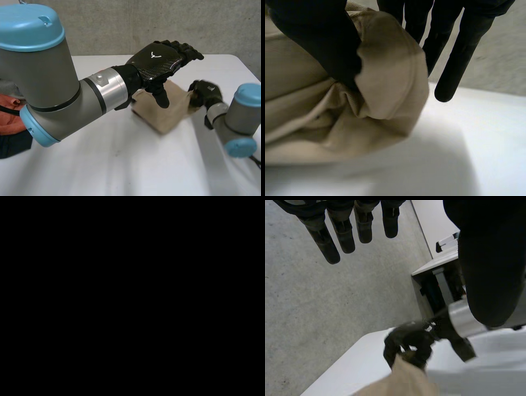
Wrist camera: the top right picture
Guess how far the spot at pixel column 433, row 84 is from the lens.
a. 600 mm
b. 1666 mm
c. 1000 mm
a.

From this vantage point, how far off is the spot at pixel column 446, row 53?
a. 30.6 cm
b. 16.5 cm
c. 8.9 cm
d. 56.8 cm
d.

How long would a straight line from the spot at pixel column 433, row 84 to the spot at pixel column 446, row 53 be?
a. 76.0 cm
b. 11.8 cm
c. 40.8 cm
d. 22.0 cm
b.

